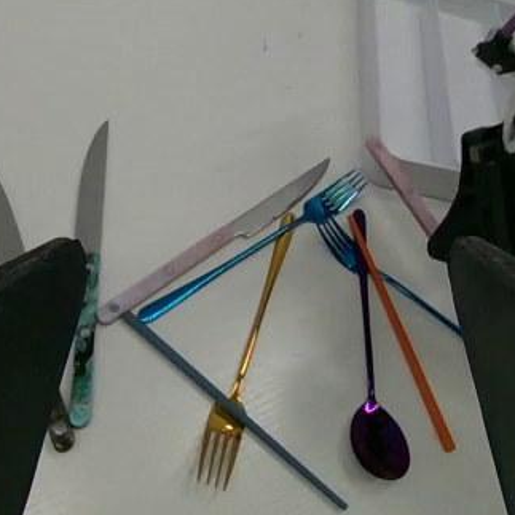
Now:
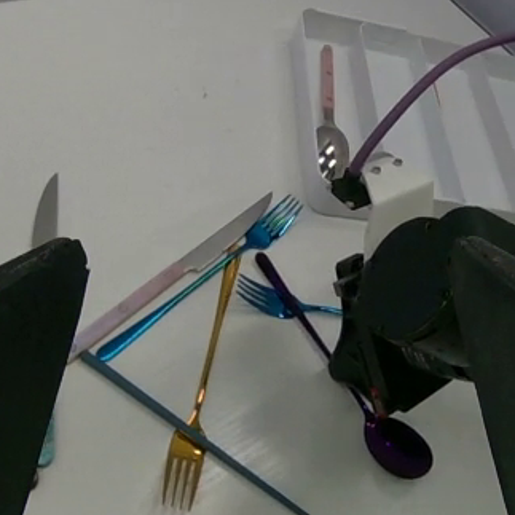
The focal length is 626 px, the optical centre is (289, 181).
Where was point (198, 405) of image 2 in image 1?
[240, 378]
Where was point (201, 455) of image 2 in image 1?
[239, 431]
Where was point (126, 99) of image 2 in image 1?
[184, 46]
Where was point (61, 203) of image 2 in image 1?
[110, 152]
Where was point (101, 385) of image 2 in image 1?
[141, 347]
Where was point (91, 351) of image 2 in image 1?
[133, 312]
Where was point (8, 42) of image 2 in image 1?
out of view
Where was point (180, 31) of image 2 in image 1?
out of view
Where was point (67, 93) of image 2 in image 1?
[123, 35]
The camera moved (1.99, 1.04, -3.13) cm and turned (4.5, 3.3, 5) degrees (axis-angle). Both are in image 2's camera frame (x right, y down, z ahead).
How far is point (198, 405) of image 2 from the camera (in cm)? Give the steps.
Same point in image 1: (240, 378)
Lens distortion: small
Corrected for the turn = (240, 378) rotated by (-4.5, -3.3, -5) degrees = (222, 440)
Disparity in y = 440 - 405 = 35 px
Pixels from centre = 440 - 181 = 259 px
Depth = (focal length * move down - pixels from centre * move ahead) / disparity = (626 * 1.04 - 259 * (-3.13)) / 35 = (651.04 - (-810.67)) / 35 = 1461.71 / 35 = 41.8 cm
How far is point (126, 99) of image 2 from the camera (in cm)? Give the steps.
Same point in image 1: (184, 46)
Lens distortion: small
Corrected for the turn = (184, 46) rotated by (-4.5, -3.3, -5) degrees = (139, 107)
Disparity in x = 139 - 126 = 13 px
Pixels from centre = 139 - 289 = -150 px
Depth = (focal length * move right - pixels from centre * move ahead) / disparity = (626 * 1.99 - (-150) * (-3.13)) / 13 = (1245.74 - 469.5) / 13 = 776.24 / 13 = 59.7 cm
